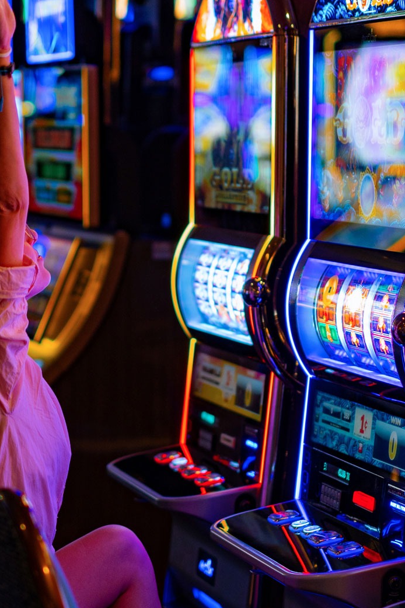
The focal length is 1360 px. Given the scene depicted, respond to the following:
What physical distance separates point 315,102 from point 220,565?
3.62 feet

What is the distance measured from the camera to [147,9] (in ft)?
17.4

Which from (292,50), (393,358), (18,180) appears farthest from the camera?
(292,50)

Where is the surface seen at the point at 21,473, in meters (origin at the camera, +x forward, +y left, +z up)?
(2.02, 0.27, -0.25)

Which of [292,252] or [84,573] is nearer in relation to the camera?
[84,573]

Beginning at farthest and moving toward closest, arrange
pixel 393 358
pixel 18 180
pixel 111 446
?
pixel 111 446
pixel 393 358
pixel 18 180

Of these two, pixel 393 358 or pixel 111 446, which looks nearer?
pixel 393 358

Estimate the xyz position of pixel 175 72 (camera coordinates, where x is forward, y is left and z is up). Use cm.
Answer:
(512, 10, 87)

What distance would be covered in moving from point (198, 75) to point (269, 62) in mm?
370

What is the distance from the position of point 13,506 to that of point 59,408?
638 mm

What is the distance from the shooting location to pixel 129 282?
4.03 metres

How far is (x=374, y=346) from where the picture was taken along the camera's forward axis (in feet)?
8.00

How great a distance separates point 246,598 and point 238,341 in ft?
1.86

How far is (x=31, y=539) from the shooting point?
4.74ft

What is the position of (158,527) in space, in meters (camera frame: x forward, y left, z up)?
(4.05, 0.13, -0.66)

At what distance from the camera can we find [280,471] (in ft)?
9.43

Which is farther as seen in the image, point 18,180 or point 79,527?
point 79,527

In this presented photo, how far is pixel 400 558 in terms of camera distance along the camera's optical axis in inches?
92.6

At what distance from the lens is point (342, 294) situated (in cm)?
254

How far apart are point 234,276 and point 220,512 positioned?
515mm

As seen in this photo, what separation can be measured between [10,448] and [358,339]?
29.9 inches

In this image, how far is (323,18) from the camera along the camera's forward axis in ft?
8.68

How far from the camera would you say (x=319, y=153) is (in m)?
2.71
